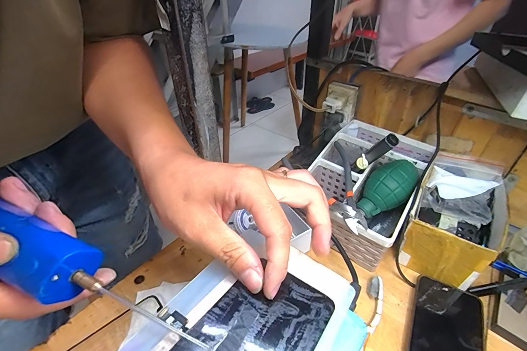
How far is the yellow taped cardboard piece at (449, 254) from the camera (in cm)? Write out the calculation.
Edge pixels: (407, 226), (495, 260)
Physical span ≈ 11.6 cm
Span in pixels = √((495 − 407)² + (260 − 226)²) = 94 px
Focal length ≈ 270 px
Distance from the camera = focal length × physical span ÷ span in pixels = 270 × 11.6 ÷ 94 = 33.3 cm
